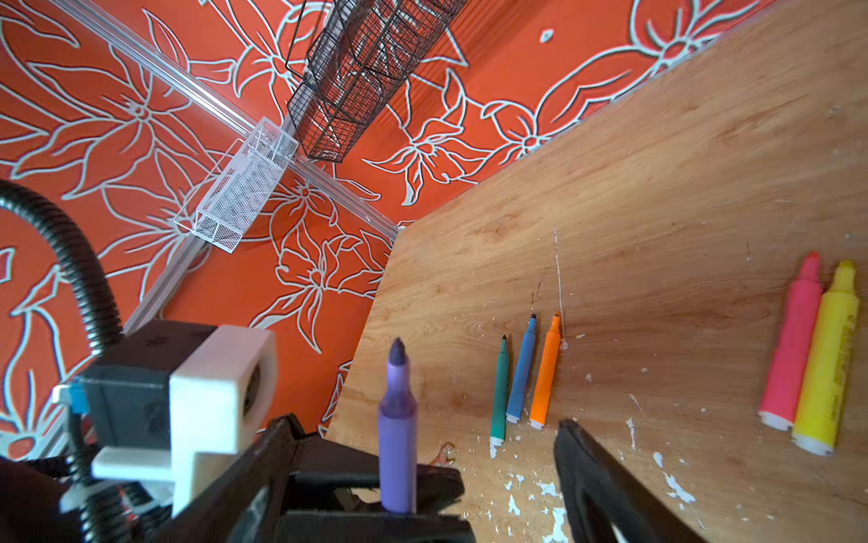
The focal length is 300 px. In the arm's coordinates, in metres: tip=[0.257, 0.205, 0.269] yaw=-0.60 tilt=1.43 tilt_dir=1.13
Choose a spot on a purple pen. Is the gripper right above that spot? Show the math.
Purple pen: at (399, 402)
Spot straight below the gripper: below the picture
Offset right in the picture ≈ -0.009 m
Offset up in the picture ≈ 0.013 m
Picture right, in the arm's axes = (cos(yaw), sin(yaw)) = (cos(-0.60), sin(-0.60)) = (0.825, -0.565)
Picture up, in the arm's axes = (-sin(yaw), cos(yaw)) = (0.565, 0.825)
Move = offset right · picture right + offset up · picture up = -0.009 · (0.825, -0.565) + 0.013 · (0.565, 0.825) = (0.000, 0.016) m
Goal = tip + move = (0.257, 0.205) + (0.000, 0.016) = (0.257, 0.221) m
Length of the move = √(0.000² + 0.016²) = 0.016 m
Lined up (within 0.02 m)? 0.016 < 0.02, so yes
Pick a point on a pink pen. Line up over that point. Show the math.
Pink pen: at (779, 406)
Spot straight below the gripper: below the picture
Offset right in the picture ≈ 0.079 m
Offset up in the picture ≈ 0.054 m
Picture right, in the arm's axes = (cos(yaw), sin(yaw)) = (cos(-0.60), sin(-0.60)) = (0.825, -0.565)
Picture up, in the arm's axes = (-sin(yaw), cos(yaw)) = (0.565, 0.825)
Move = offset right · picture right + offset up · picture up = 0.079 · (0.825, -0.565) + 0.054 · (0.565, 0.825) = (0.096, 0.000) m
Goal = tip + move = (0.257, 0.205) + (0.096, 0.000) = (0.353, 0.205) m
Length of the move = √(0.096² + 0.000²) = 0.096 m
Lined up already (within 0.02 m)? 0.096 ≥ 0.02, so no
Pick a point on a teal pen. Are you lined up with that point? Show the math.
Teal pen: at (498, 415)
Spot straight below the gripper: below the picture
Offset right in the picture ≈ -0.138 m
Offset up in the picture ≈ 0.131 m
Picture right, in the arm's axes = (cos(yaw), sin(yaw)) = (cos(-0.60), sin(-0.60)) = (0.825, -0.565)
Picture up, in the arm's axes = (-sin(yaw), cos(yaw)) = (0.565, 0.825)
Move = offset right · picture right + offset up · picture up = -0.138 · (0.825, -0.565) + 0.131 · (0.565, 0.825) = (-0.040, 0.186) m
Goal = tip + move = (0.257, 0.205) + (-0.040, 0.186) = (0.217, 0.391) m
Length of the move = √((-0.040)² + 0.186²) = 0.190 m
Lined up (within 0.02 m)? 0.190 ≥ 0.02, so no
